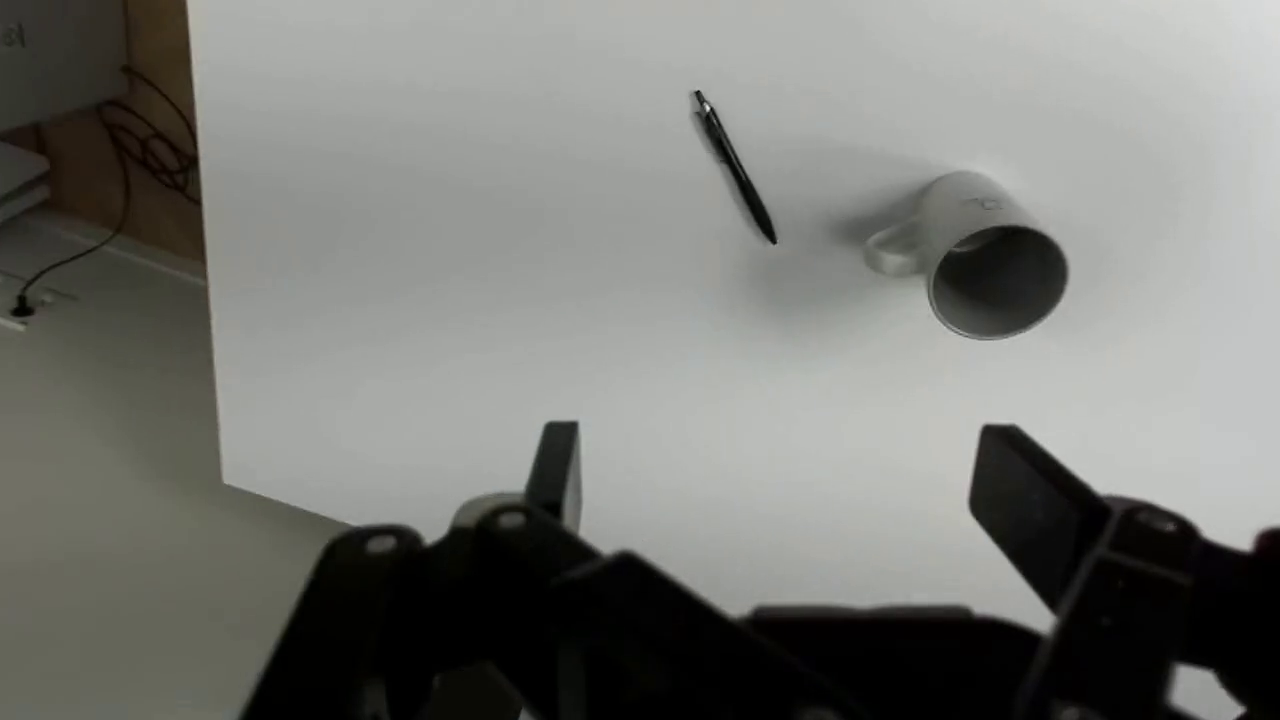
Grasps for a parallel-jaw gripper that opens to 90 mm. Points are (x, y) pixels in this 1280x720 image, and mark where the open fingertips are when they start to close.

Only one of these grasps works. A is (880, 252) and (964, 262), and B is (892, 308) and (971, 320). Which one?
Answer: A

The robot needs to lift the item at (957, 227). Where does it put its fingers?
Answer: [[910, 282], [1036, 204]]

